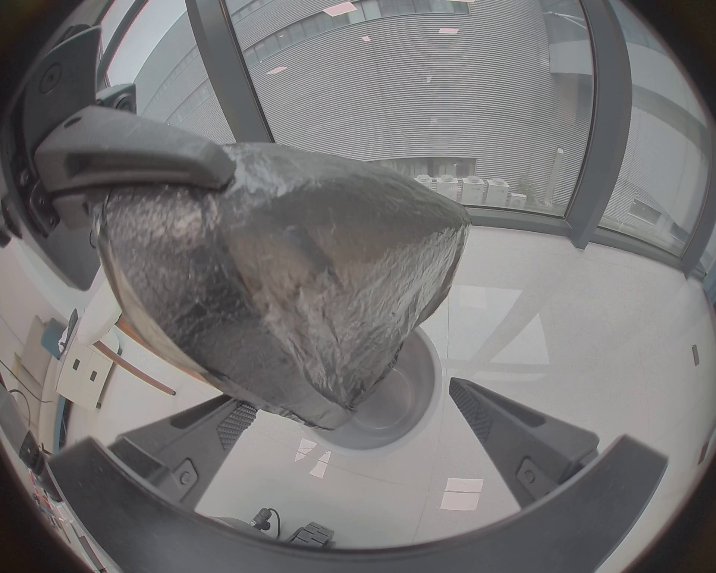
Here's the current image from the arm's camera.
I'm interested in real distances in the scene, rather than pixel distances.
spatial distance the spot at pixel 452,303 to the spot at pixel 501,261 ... 29.4 centimetres
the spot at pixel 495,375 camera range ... 40.6 centimetres
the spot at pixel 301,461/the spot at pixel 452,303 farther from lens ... the spot at pixel 452,303
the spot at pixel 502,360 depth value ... 42.2 centimetres
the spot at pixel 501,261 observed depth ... 62.9 centimetres
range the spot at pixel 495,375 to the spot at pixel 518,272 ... 40.4 centimetres
